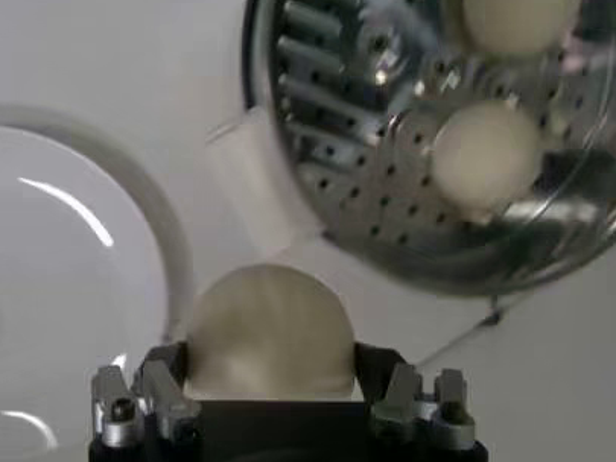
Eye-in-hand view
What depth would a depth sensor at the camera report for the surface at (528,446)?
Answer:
approximately 65.2 cm
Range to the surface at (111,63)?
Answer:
approximately 44.3 cm
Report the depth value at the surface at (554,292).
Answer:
approximately 62.1 cm
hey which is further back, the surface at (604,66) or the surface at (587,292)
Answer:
the surface at (587,292)
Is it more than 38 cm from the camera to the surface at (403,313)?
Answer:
yes
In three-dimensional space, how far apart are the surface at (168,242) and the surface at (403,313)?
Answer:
approximately 27.1 cm
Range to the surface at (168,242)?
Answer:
approximately 48.5 cm
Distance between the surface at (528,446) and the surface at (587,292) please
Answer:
approximately 20.2 cm
